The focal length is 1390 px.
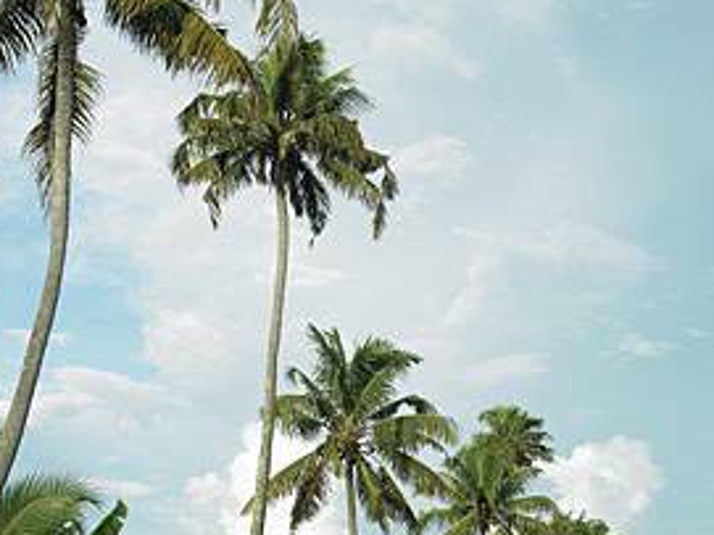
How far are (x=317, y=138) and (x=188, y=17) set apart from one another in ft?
43.4

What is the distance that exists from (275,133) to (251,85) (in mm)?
13105

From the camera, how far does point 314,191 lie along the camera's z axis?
1366 inches

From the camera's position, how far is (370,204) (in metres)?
34.9

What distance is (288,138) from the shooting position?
33241 mm

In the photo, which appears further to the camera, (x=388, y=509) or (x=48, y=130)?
(x=388, y=509)

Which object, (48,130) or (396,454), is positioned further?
(396,454)

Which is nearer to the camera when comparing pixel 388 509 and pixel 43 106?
pixel 43 106

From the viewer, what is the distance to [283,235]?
33773mm

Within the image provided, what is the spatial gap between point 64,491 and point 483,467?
3645cm

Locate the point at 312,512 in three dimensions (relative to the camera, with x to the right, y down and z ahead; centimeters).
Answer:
(-128, 702, 3988)

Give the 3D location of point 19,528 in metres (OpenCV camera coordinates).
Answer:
(-5.11, 3.96, 21.32)

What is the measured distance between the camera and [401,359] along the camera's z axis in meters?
41.6

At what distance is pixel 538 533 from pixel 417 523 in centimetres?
1935

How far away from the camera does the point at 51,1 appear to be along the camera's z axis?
18.9 metres

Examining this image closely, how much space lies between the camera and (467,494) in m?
58.0

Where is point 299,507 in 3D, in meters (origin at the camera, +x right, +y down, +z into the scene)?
(-1.65, 6.84, 39.74)

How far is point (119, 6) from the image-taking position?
21071 millimetres

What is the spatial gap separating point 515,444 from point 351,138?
35.9 meters

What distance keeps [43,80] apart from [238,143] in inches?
481

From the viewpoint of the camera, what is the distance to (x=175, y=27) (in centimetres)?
2151
